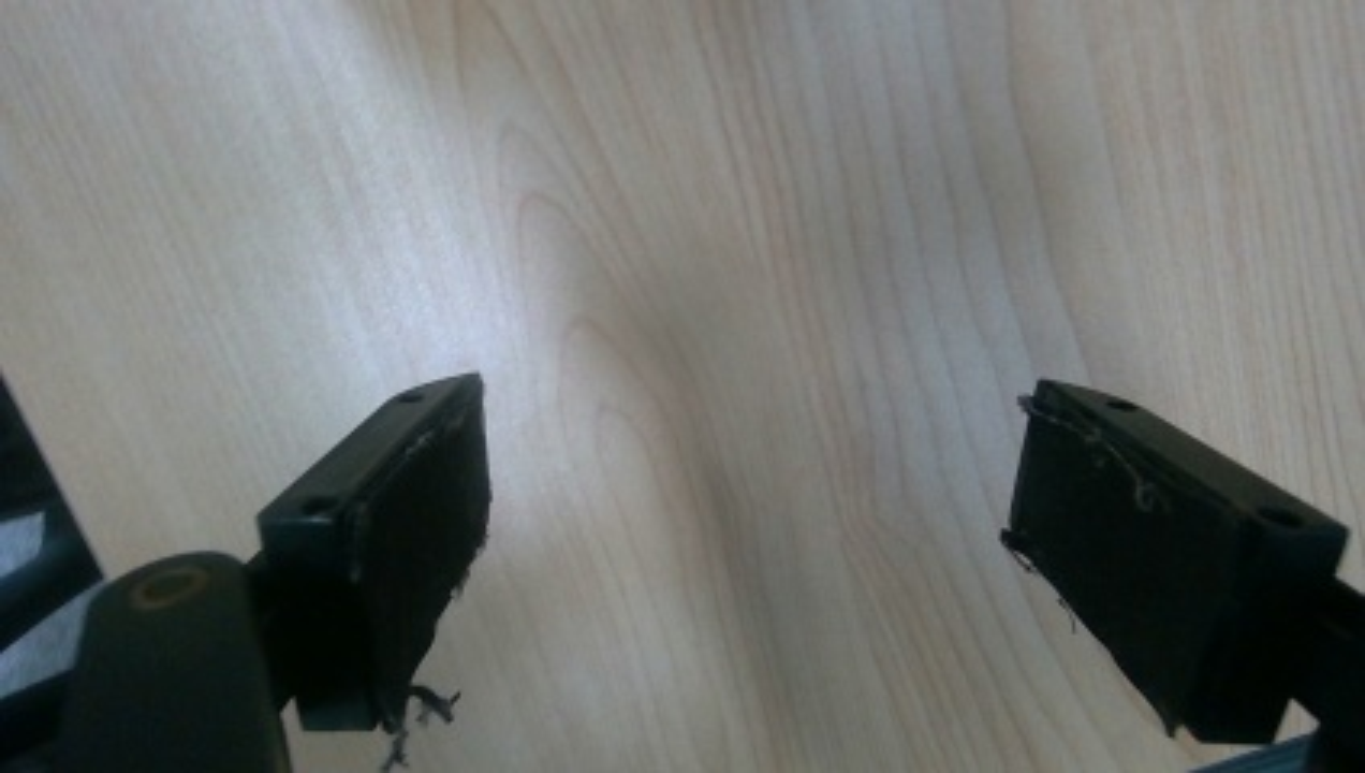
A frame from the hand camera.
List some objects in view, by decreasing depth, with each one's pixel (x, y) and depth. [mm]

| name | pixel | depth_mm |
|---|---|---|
| black plastic object | [1205, 581] | 83 |
| black plastic object | [362, 558] | 82 |
| black plastic object | [169, 674] | 65 |

